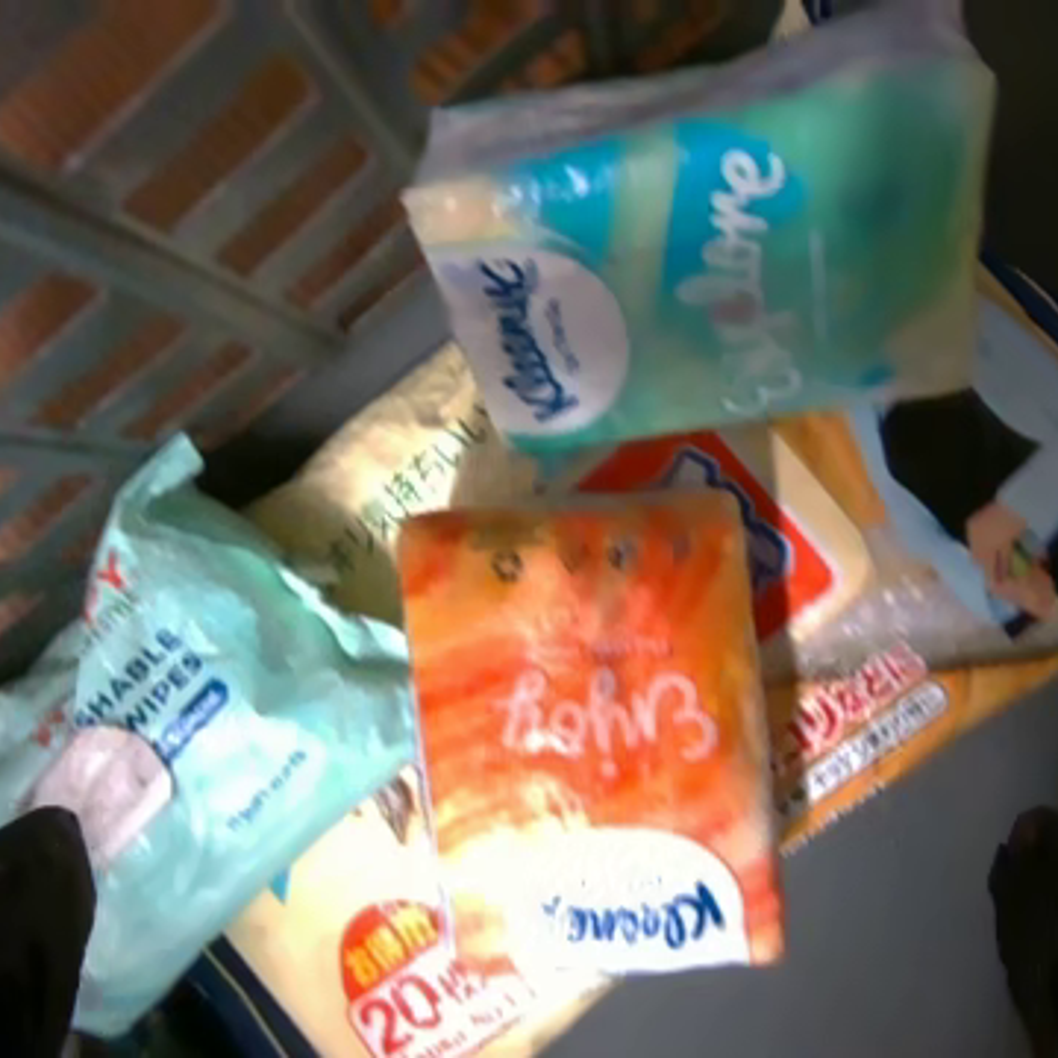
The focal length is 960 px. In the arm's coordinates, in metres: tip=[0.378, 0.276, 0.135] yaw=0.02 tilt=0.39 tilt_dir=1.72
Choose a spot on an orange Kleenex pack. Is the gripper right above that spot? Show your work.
Orange Kleenex pack: pixel (586, 721)
Where the gripper would land: (543, 730)
Error right in the picture ≈ 0.006 m
Error up in the picture ≈ 0.002 m
Picture right, in the arm's axes = (cos(yaw), sin(yaw)) = (cos(0.02), sin(0.02)) = (1.000, 0.020)
Picture up, in the arm's axes = (-sin(yaw), cos(yaw)) = (-0.020, 1.000)
Move = error right × picture right + error up × picture up = 0.006 × (1.000, 0.020) + 0.002 × (-0.020, 1.000) = (0.006, 0.002) m
Goal = tip + move = (0.378, 0.276) + (0.006, 0.002) = (0.384, 0.278) m
Distance to move = √(0.006² + 0.002²) = 0.006 m
Lined up (within 0.02 m)? 0.006 < 0.02, so yes
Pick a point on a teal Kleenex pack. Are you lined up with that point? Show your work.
Teal Kleenex pack: pixel (718, 251)
Where the gripper would land: (543, 730)
Error right in the picture ≈ 0.022 m
Error up in the picture ≈ 0.069 m
Picture right, in the arm's axes = (cos(yaw), sin(yaw)) = (cos(0.02), sin(0.02)) = (1.000, 0.020)
Picture up, in the arm's axes = (-sin(yaw), cos(yaw)) = (-0.020, 1.000)
Move = error right × picture right + error up × picture up = 0.022 × (1.000, 0.020) + 0.069 × (-0.020, 1.000) = (0.021, 0.069) m
Goal = tip + move = (0.378, 0.276) + (0.021, 0.069) = (0.399, 0.345) m
Distance to move = √(0.021² + 0.069²) = 0.072 m
Lined up (within 0.02 m)? 0.072 ≥ 0.02, so no
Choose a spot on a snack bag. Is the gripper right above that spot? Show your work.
Snack bag: pixel (1056, 530)
Where the gripper would land: (543, 730)
Error right in the picture ≈ 0.086 m
Error up in the picture ≈ 0.029 m
Picture right, in the arm's axes = (cos(yaw), sin(yaw)) = (cos(0.02), sin(0.02)) = (1.000, 0.020)
Picture up, in the arm's axes = (-sin(yaw), cos(yaw)) = (-0.020, 1.000)
Move = error right × picture right + error up × picture up = 0.086 × (1.000, 0.020) + 0.029 × (-0.020, 1.000) = (0.085, 0.031) m
Goal = tip + move = (0.378, 0.276) + (0.085, 0.031) = (0.463, 0.307) m
Distance to move = √(0.085² + 0.031²) = 0.090 m
Lined up (within 0.02 m)? 0.090 ≥ 0.02, so no
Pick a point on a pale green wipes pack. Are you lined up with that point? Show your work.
Pale green wipes pack: pixel (130, 733)
Where the gripper would land: (543, 730)
Error right in the picture ≈ -0.073 m
Error up in the picture ≈ -0.008 m
Picture right, in the arm's axes = (cos(yaw), sin(yaw)) = (cos(0.02), sin(0.02)) = (1.000, 0.020)
Picture up, in the arm's axes = (-sin(yaw), cos(yaw)) = (-0.020, 1.000)
Move = error right × picture right + error up × picture up = -0.073 × (1.000, 0.020) + (-0.008) × (-0.020, 1.000) = (-0.073, -0.009) m
Goal = tip + move = (0.378, 0.276) + (-0.073, -0.009) = (0.305, 0.267) m
Distance to move = √((-0.073)² + (-0.009)²) = 0.074 m
Lined up (within 0.02 m)? 0.074 ≥ 0.02, so no
